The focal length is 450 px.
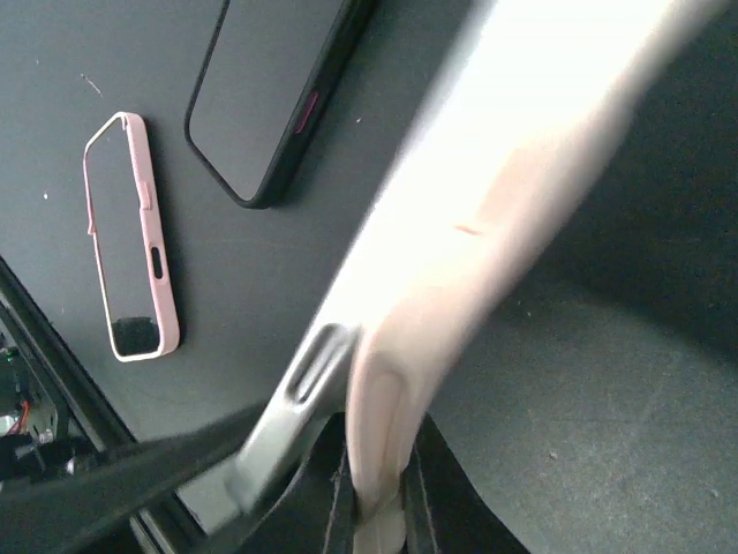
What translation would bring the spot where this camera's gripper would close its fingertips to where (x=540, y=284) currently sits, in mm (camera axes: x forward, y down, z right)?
(44, -31, 52)

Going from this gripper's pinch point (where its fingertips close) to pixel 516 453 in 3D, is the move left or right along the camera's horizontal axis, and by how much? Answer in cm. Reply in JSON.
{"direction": "right", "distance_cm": 4.7}

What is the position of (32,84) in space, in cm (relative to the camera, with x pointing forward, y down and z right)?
(39.1, -16.9, -29.0)

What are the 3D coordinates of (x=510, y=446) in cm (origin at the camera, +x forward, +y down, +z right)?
(14.9, 5.6, 4.8)

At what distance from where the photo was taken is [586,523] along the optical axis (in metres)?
0.136

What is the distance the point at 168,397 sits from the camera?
28.6 cm

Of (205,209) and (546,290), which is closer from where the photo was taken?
(546,290)

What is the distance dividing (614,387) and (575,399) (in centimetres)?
1.2

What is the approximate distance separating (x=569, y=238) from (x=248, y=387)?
0.172m

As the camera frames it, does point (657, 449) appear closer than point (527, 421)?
Yes

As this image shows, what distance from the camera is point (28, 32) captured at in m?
0.387

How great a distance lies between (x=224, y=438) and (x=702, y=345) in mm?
120

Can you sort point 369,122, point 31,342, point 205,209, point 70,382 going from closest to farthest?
point 369,122 < point 205,209 < point 70,382 < point 31,342

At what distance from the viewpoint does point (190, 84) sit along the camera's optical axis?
244 mm

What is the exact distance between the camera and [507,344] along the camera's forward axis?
0.147m

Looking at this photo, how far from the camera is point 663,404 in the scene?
0.121 metres

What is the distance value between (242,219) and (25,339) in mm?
350

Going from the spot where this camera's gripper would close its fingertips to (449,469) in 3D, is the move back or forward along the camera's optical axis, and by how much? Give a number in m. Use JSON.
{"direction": "back", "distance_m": 0.029}

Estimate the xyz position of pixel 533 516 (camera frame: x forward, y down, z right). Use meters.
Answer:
(0.146, 0.078, 0.055)

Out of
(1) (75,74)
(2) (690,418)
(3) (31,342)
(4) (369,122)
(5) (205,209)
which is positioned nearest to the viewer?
(2) (690,418)

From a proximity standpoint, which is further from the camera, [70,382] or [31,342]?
[31,342]

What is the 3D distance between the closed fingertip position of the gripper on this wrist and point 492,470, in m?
0.079

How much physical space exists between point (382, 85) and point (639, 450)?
14.6cm

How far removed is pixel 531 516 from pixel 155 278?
0.225 metres

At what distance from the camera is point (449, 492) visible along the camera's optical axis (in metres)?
0.061

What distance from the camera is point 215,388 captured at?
9.98 inches

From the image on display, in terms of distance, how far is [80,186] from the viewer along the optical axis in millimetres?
345
